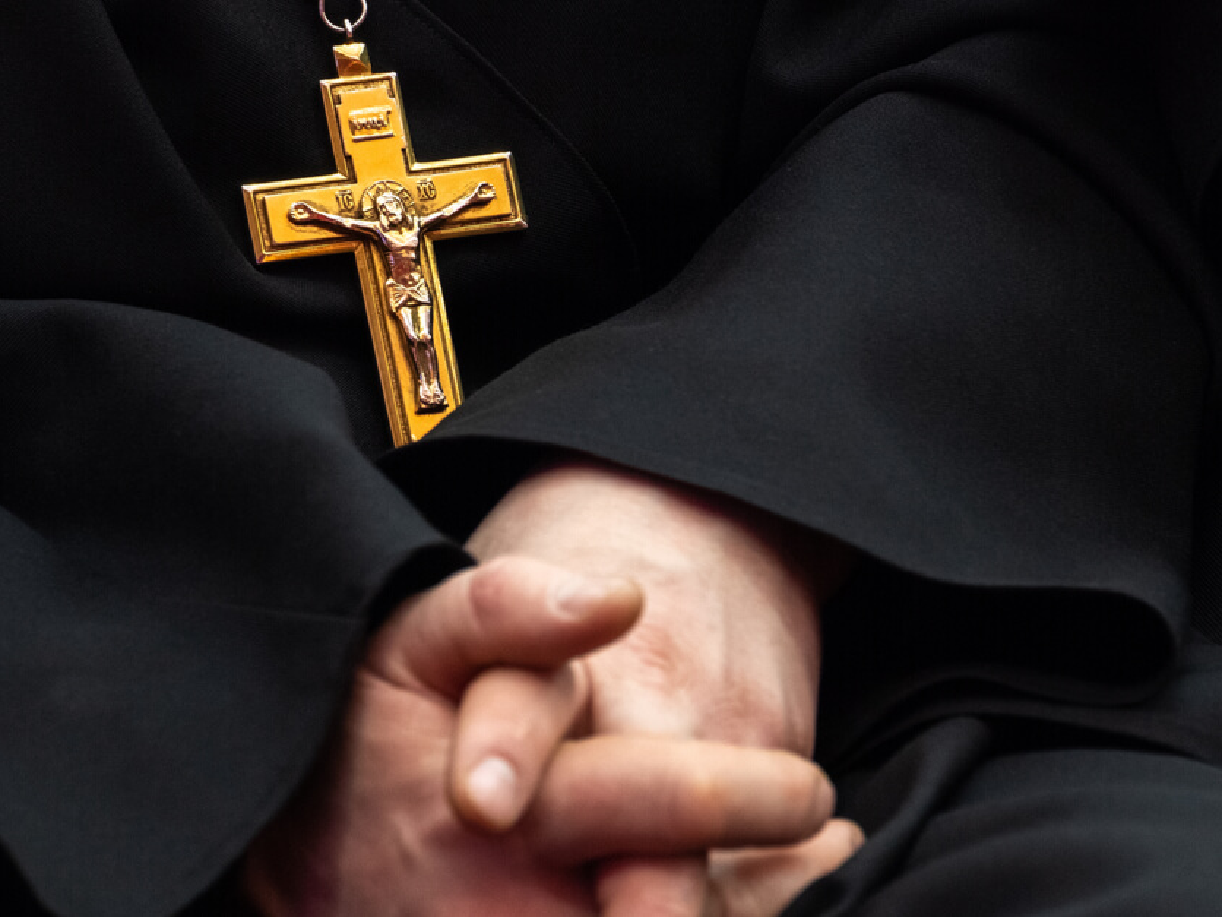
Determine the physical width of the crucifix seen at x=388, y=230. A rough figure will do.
73 mm
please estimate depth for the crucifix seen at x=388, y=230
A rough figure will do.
689 mm
